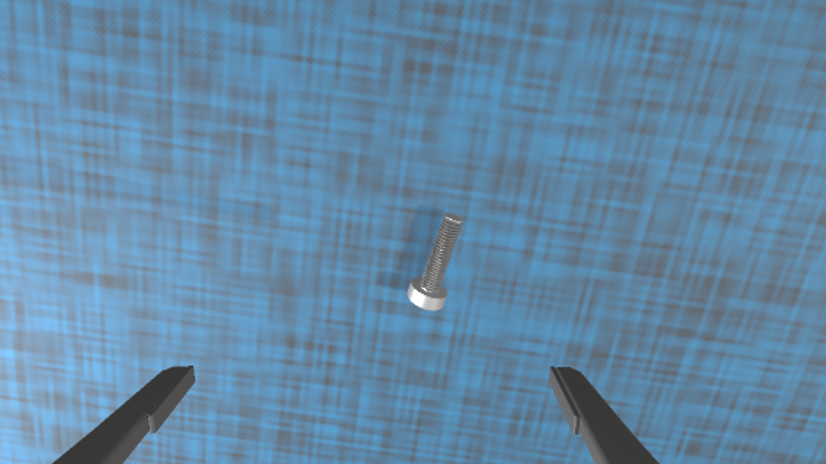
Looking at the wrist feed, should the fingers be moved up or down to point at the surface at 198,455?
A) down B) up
A
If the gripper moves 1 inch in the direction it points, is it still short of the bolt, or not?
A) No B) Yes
B
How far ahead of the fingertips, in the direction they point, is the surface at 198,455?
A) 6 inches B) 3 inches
B
